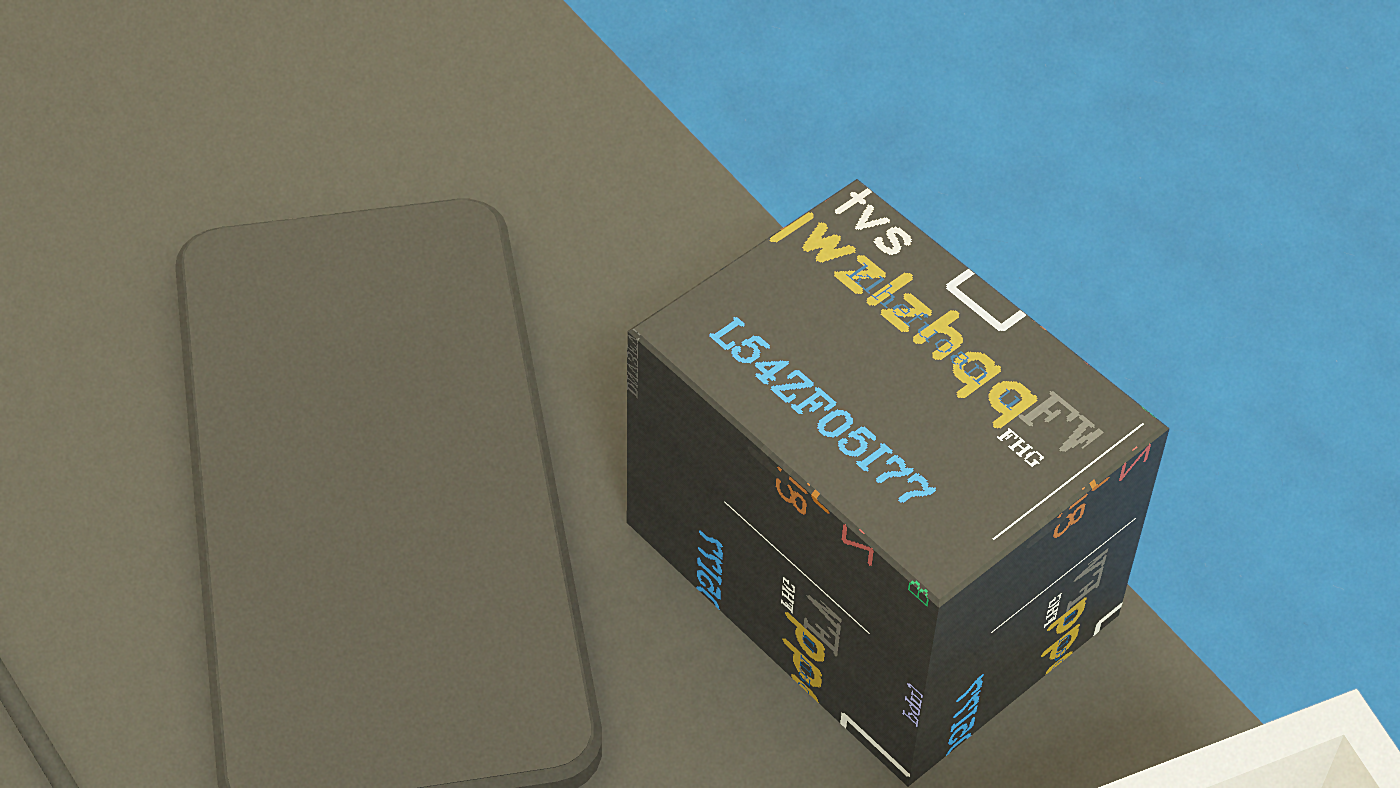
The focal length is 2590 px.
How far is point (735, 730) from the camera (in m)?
0.477
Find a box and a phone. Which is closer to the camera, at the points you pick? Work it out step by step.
Box: pixel (885, 474), depth: about 43.9 cm
Phone: pixel (379, 508), depth: about 49.6 cm
Depths: 43.9 < 49.6
Closer to the camera: box
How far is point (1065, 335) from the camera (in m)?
1.537
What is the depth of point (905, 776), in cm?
46.8
